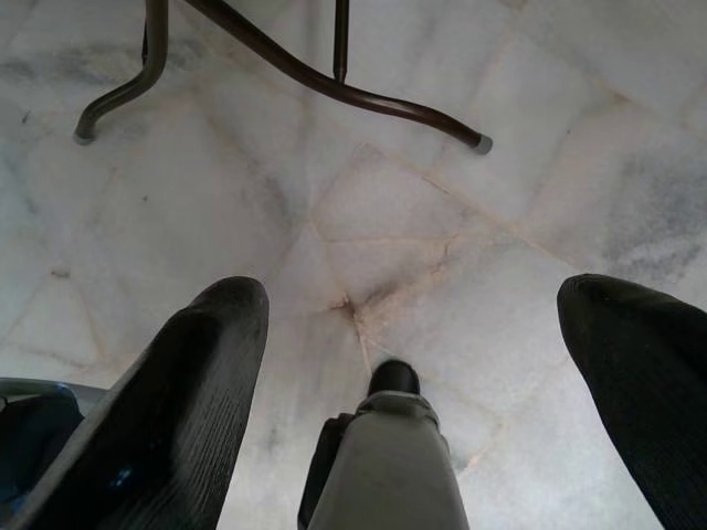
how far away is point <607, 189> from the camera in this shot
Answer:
Maybe 63.4 centimetres.
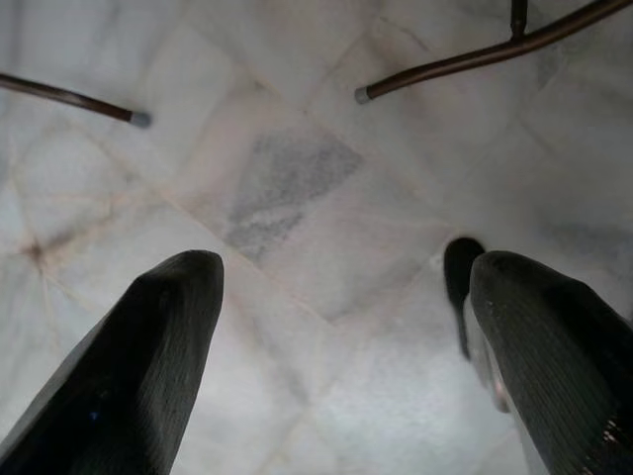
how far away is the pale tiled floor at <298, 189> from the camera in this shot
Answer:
Maybe 67.2 centimetres.
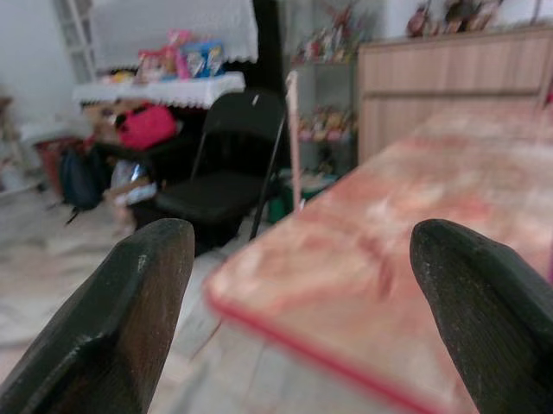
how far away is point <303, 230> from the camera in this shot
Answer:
Maybe 34.4 centimetres.
